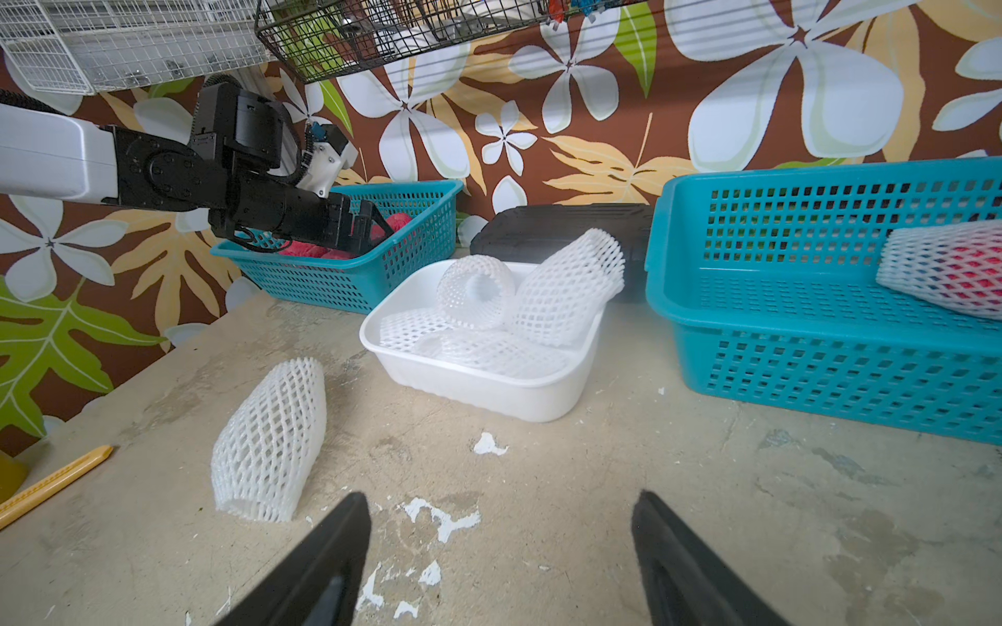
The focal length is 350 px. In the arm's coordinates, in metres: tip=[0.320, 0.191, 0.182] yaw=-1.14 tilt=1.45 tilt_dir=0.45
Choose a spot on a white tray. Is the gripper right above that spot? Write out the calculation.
White tray: pixel (487, 390)
Where the gripper would land: below the image
Gap right in the image: about -0.034 m
Gap up in the image: about 0.168 m
Image right, in the arm's axes = (cos(yaw), sin(yaw)) = (cos(-1.14), sin(-1.14)) = (0.418, -0.909)
Image up, in the arm's axes = (-sin(yaw), cos(yaw)) = (0.909, 0.418)
Move = gap right * image right + gap up * image up = -0.034 * (0.418, -0.909) + 0.168 * (0.909, 0.418) = (0.139, 0.101) m
Goal = tip + move = (0.320, 0.191) + (0.139, 0.101) = (0.459, 0.292) m
Length of the move = sqrt(0.139^2 + 0.101^2) = 0.172 m
Lined up (within 0.02 m)? 0.172 >= 0.02, so no
